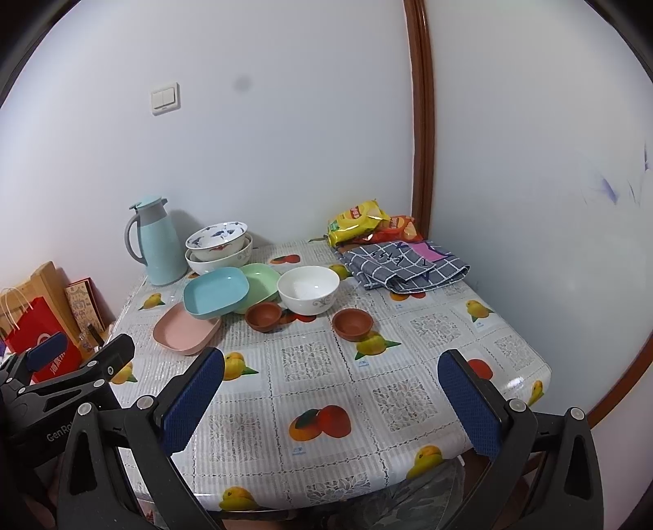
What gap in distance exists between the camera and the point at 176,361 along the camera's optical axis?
1.235 feet

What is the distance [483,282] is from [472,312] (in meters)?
0.228

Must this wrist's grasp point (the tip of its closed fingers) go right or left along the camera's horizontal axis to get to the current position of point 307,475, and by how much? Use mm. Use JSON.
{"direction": "left", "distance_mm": 30}

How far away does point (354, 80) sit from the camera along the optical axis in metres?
0.585

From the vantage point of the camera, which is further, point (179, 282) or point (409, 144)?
point (409, 144)

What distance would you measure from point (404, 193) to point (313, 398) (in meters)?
0.749

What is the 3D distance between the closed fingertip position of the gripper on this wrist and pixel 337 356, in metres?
0.283

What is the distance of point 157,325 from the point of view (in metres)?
0.419

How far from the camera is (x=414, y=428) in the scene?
0.279 metres

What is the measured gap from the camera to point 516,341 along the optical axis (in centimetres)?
37.7

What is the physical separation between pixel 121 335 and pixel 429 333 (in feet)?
1.466

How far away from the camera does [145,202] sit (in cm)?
49.5

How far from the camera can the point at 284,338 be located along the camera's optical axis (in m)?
0.431

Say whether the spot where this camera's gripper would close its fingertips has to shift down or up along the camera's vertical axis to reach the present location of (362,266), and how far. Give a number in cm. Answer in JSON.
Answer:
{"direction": "up", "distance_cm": 6.3}

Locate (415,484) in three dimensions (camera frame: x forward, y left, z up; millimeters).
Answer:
(242, -114, -280)

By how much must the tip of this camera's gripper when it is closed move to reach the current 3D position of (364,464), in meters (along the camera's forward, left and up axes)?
(0.114, -0.039, -0.191)

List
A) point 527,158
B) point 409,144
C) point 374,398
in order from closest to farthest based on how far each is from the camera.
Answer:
point 374,398 < point 527,158 < point 409,144

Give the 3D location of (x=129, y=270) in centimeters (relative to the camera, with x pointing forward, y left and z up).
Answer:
(66.2, 69.6, 2.8)

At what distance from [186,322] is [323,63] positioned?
775 millimetres

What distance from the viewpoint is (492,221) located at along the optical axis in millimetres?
546

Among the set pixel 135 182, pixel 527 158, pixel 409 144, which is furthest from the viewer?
pixel 409 144

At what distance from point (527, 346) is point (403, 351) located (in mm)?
259

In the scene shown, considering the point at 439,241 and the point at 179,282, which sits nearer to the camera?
the point at 179,282

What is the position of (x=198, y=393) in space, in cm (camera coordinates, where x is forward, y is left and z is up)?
(8.1, 5.2, -4.5)

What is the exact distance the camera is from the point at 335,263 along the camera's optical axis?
65.5cm

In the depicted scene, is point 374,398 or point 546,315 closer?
point 374,398

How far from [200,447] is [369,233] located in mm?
646
